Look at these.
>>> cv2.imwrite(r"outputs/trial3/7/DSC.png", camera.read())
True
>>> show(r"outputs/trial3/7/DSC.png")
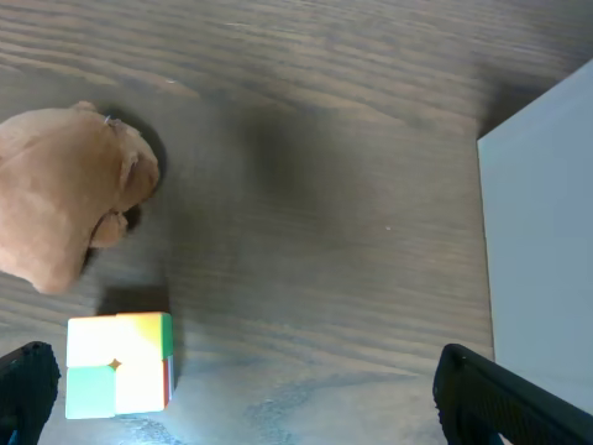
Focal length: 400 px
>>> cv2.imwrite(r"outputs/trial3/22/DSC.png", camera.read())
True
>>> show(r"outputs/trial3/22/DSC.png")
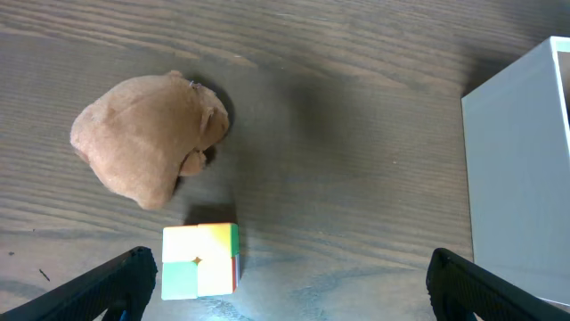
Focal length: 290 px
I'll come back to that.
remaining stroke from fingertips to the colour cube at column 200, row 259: 82 mm.
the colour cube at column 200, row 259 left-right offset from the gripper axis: Left: 61 mm.
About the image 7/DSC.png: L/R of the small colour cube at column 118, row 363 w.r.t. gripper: Left.
